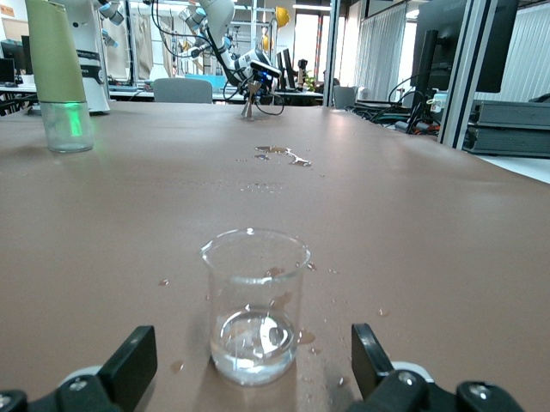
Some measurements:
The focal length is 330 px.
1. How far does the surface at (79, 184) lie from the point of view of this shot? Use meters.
0.427 m
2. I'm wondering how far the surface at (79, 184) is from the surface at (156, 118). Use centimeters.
74.2 cm
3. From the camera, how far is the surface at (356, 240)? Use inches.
12.1 in
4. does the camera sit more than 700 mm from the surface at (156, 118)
yes
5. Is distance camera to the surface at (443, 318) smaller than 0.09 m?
no
